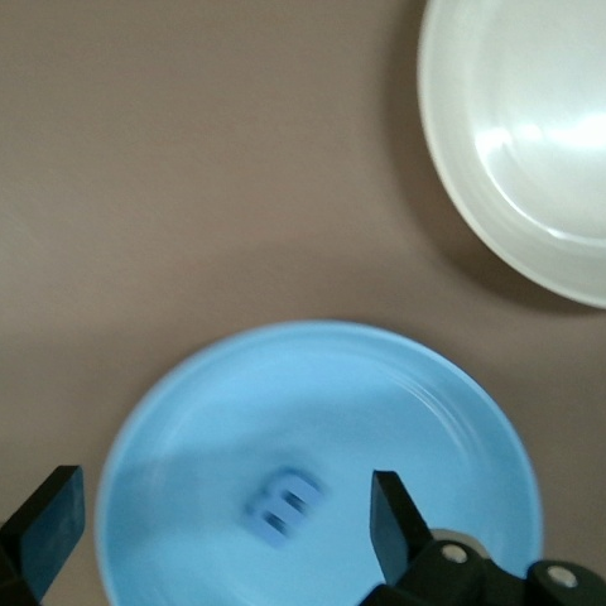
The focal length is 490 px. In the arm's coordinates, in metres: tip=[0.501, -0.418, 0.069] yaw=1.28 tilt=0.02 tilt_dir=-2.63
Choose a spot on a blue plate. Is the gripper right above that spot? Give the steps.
Blue plate: at (284, 415)
Where the gripper would land: (239, 428)
Error right in the image ≈ 0.021 m
Error up in the image ≈ 0.005 m
Image right, in the arm's axes = (cos(yaw), sin(yaw)) = (cos(1.28), sin(1.28)) = (0.287, 0.958)
Image up, in the arm's axes = (-sin(yaw), cos(yaw)) = (-0.958, 0.287)
Move = error right × image right + error up × image up = 0.021 × (0.287, 0.958) + 0.005 × (-0.958, 0.287) = (0.001, 0.022) m
Target = tip + move = (0.501, -0.418) + (0.001, 0.022) = (0.502, -0.396) m
Length of the move = √(0.001² + 0.022²) = 0.022 m
Lined up (within 0.02 m)? 0.022 ≥ 0.02, so no
